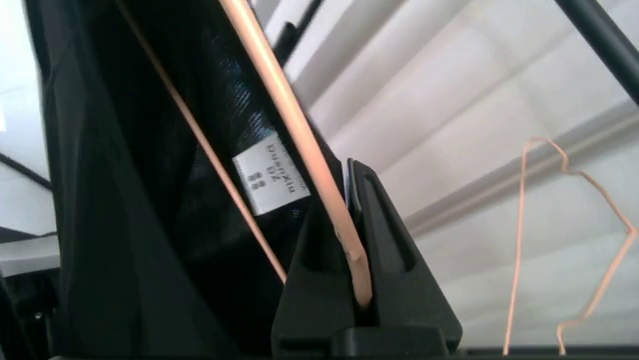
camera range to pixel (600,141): 626 millimeters
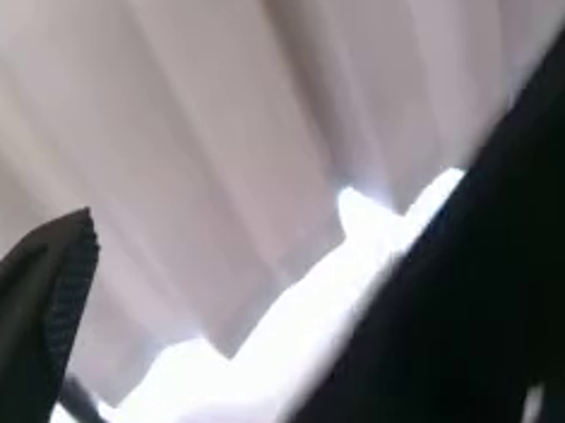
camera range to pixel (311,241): 1355 millimeters
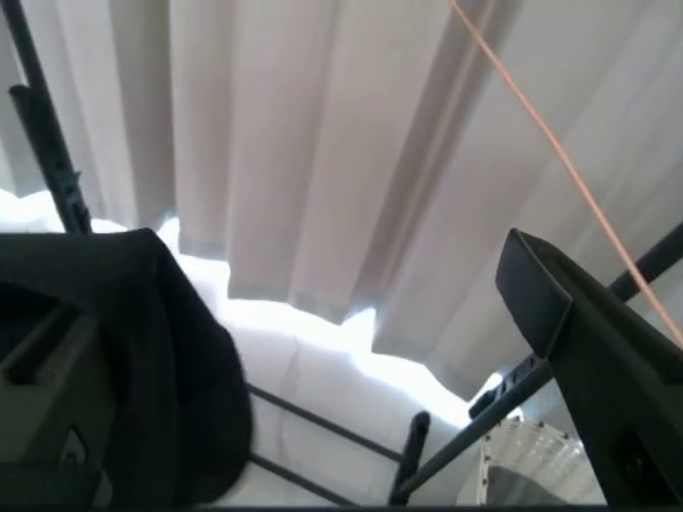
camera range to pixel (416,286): 1009 millimeters
